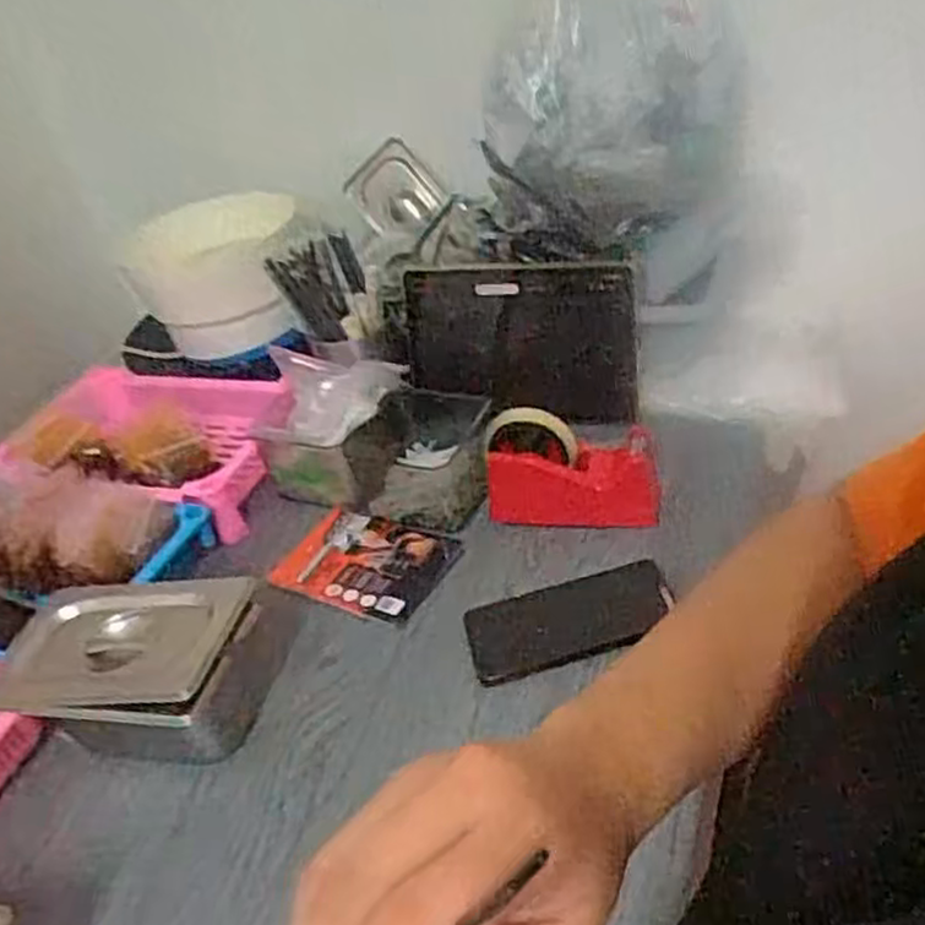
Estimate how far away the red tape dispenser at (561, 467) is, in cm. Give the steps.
Edges: (485, 464), (656, 464)
Actual span across the line of sight ≈ 15.4 cm
Span in the image = 656 - 485 = 171 px
Focal length ≈ 870 px
Distance = focal length × actual span / span in the image = 870 × 15.4 / 171 = 78.4 cm
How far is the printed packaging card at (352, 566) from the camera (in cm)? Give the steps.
Edges: (268, 580), (461, 544)
Actual span across the line of sight ≈ 17.9 cm
Span in the image = √((461 - 268)² + (580 - 544)²) = 196 px
Distance = focal length × actual span / span in the image = 870 × 17.9 / 196 = 79.5 cm
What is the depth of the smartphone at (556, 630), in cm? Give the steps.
Edges: (469, 651), (672, 592)
Actual span across the line of sight ≈ 17.3 cm
Span in the image = √((672 - 469)² + (651 - 592)²) = 211 px
Distance = focal length × actual span / span in the image = 870 × 17.3 / 211 = 71.3 cm
